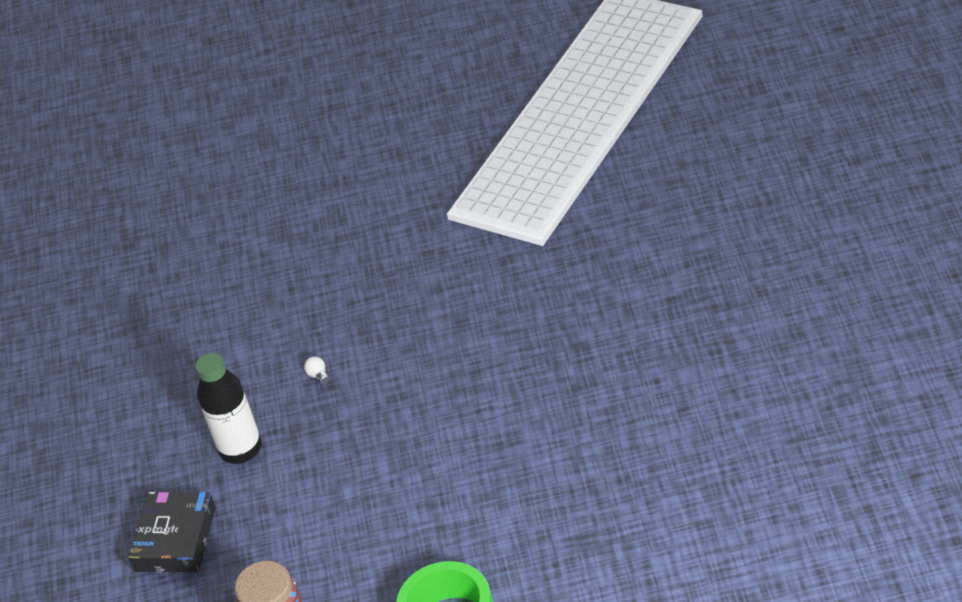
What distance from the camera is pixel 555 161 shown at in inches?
113.97

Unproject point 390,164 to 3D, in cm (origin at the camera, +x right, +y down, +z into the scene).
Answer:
(-11.2, -16.9, 296.2)

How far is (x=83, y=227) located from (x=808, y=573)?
1055 mm

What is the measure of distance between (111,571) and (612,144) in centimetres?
80.6

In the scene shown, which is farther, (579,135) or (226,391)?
(579,135)

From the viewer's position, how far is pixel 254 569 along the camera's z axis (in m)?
2.429

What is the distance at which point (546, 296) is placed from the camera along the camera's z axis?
9.060 ft

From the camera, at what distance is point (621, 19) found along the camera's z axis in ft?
10.011

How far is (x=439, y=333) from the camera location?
274.9 centimetres

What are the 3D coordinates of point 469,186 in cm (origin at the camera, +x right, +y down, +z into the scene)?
(-1.4, -13.8, 289.0)

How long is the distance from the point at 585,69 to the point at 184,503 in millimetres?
787

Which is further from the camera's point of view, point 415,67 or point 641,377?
point 415,67

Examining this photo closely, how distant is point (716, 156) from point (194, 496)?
2.484ft

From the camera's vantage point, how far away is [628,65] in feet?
9.803

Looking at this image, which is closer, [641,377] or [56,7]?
[641,377]

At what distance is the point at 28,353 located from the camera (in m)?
2.839

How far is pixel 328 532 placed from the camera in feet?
8.444
